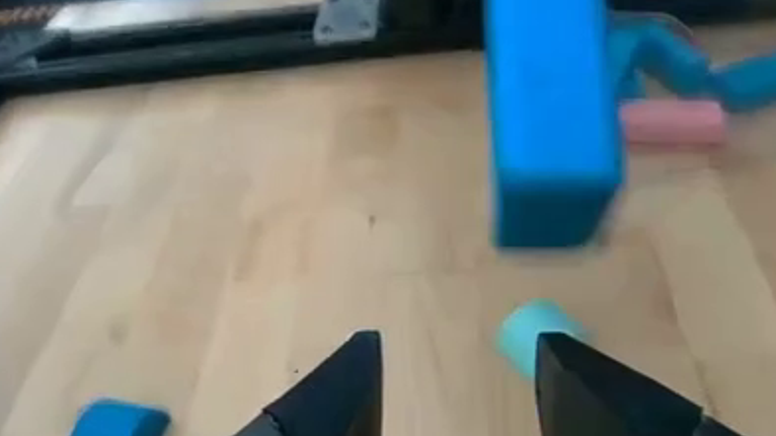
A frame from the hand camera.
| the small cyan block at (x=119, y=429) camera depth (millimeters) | 277 |
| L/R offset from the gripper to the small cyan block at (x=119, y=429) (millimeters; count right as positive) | -132 |
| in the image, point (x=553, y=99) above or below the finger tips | above |
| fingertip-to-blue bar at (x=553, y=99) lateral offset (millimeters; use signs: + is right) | 9 |
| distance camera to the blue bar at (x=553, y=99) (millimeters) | 78 |
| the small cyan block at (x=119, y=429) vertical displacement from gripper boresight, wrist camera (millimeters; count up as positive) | -108 |
